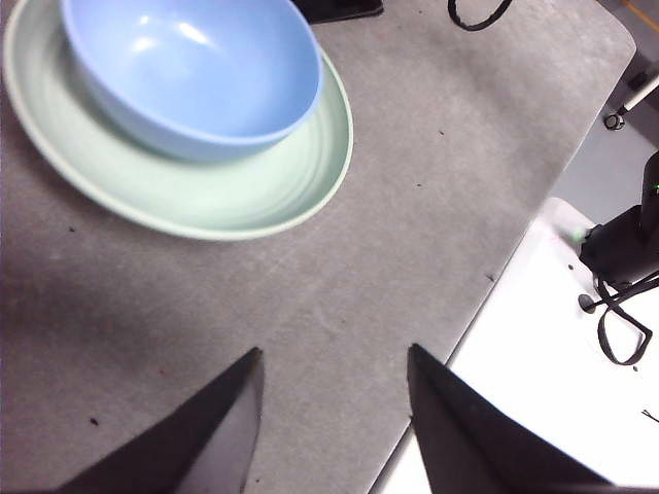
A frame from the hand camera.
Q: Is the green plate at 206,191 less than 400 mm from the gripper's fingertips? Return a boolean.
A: true
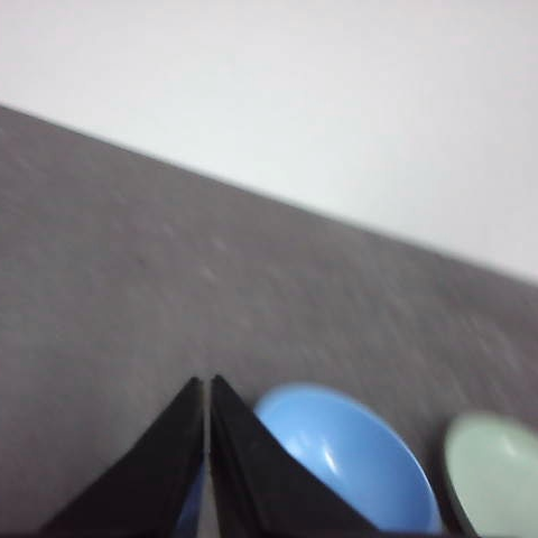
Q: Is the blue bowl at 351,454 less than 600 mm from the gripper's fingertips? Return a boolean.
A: true
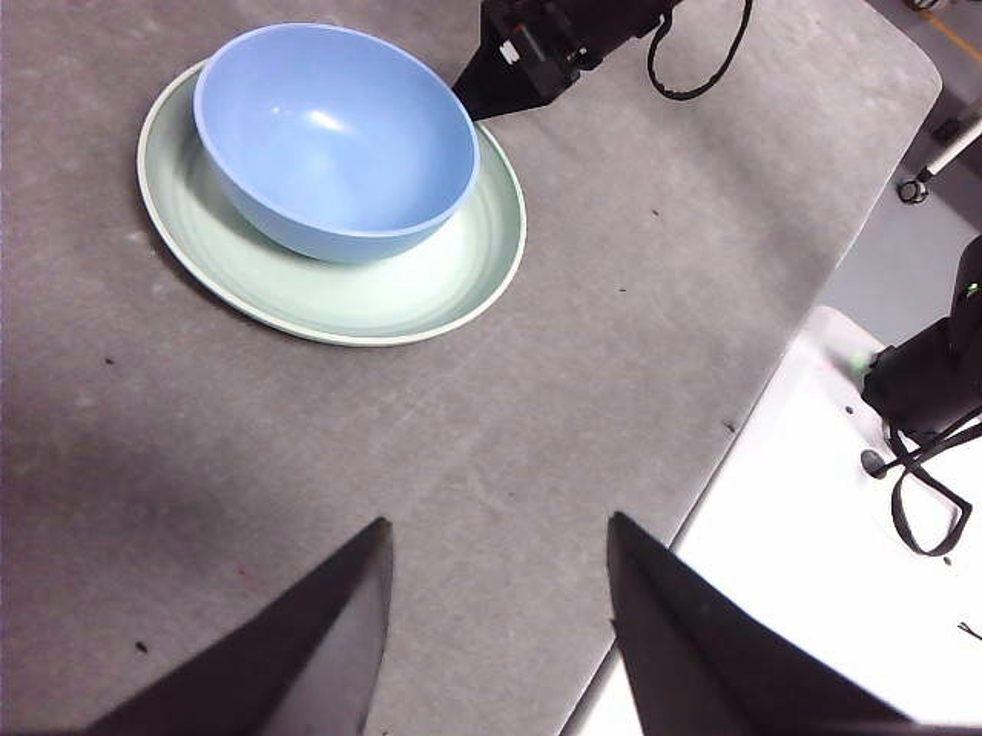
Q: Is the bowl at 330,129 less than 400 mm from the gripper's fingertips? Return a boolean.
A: true
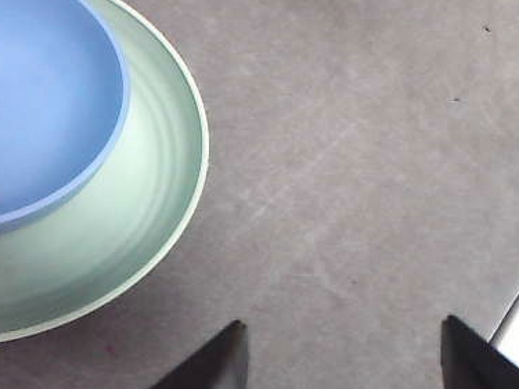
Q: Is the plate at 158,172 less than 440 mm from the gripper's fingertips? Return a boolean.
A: true
